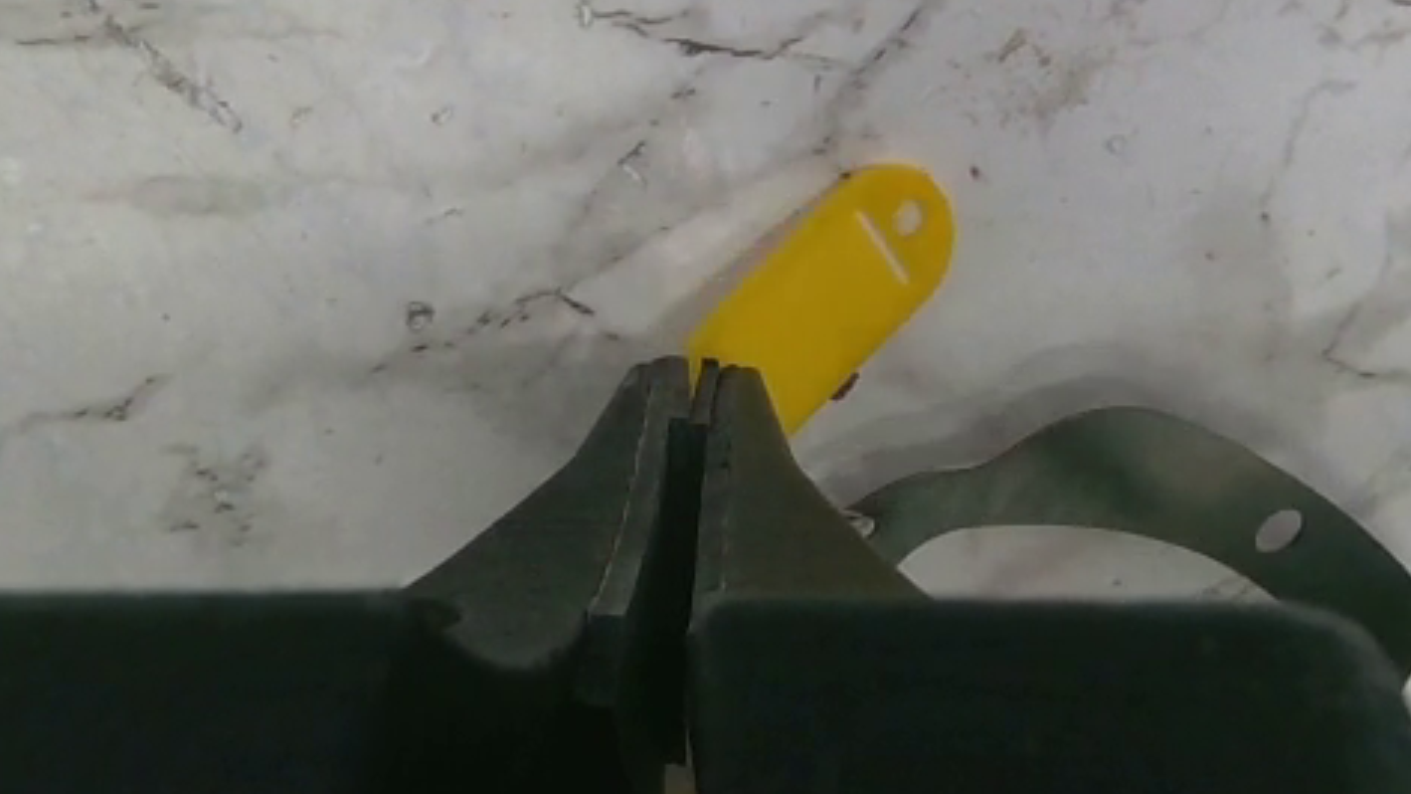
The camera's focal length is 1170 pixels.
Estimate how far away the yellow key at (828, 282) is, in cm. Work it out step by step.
Actual size: about 2.1 cm
Edge pixels: (783, 240), (887, 338)
Size in the image = sqrt((887 - 783)^2 + (338 - 240)^2) = 143 px
Depth = focal length * actual size / size in the image = 1170 * 2.1 / 143 = 17.2 cm
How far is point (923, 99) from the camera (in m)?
0.165
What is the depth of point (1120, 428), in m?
0.188
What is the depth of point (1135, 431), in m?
0.189
